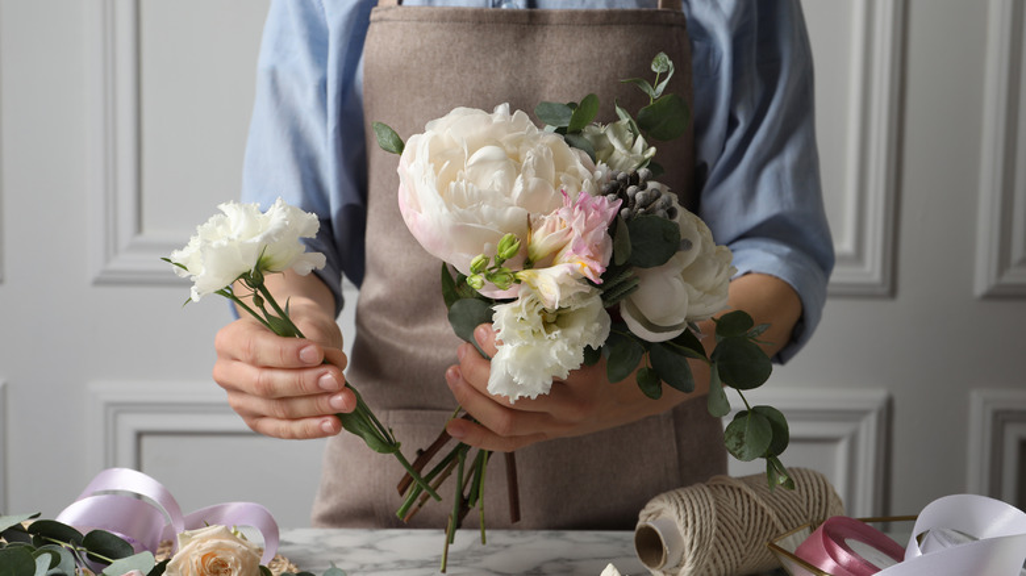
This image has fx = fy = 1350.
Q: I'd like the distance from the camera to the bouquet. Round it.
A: 83 centimetres.
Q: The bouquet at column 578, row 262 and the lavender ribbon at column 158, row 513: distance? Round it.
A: 44 centimetres.
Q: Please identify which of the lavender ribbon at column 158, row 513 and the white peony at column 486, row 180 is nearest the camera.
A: The white peony.
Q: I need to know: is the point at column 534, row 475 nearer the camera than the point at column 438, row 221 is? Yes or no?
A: No.
